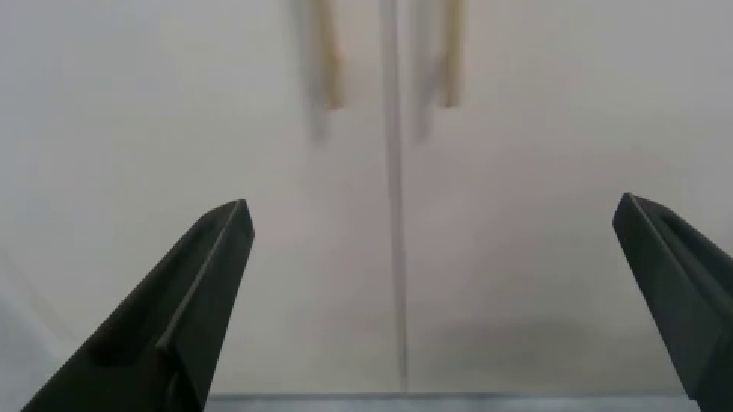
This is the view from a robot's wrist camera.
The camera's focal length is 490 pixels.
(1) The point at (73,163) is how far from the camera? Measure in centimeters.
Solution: It's 39.4 cm away.
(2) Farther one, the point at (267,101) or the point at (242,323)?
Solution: The point at (242,323) is the farther one.
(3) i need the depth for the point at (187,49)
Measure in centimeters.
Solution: That's 33.1 cm.
